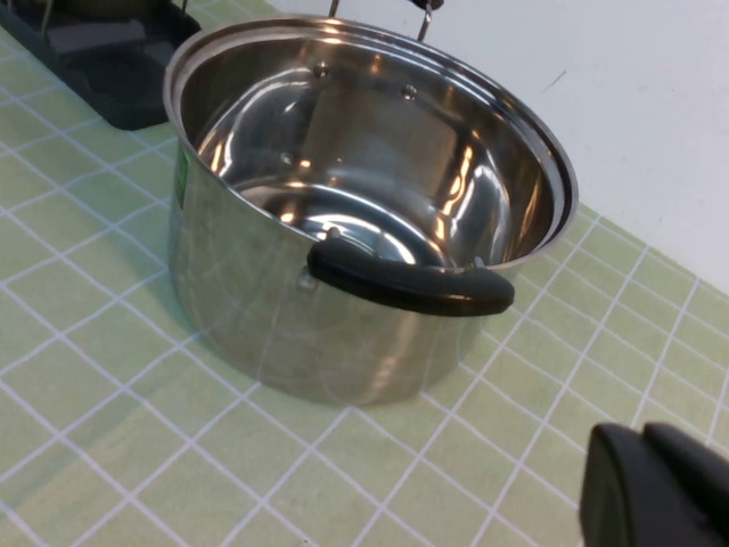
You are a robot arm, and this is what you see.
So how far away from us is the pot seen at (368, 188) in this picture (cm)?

about 52.7 centimeters

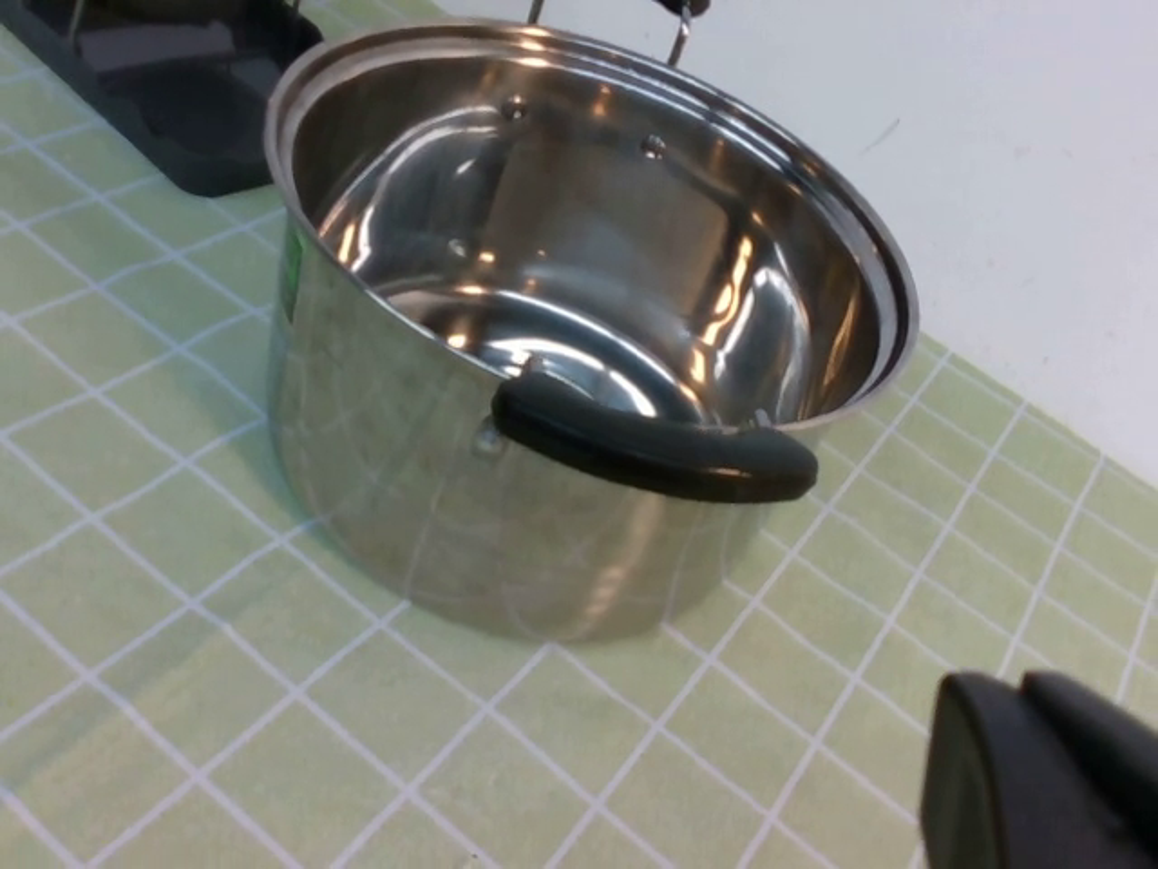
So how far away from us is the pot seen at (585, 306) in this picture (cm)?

about 52.9 centimeters

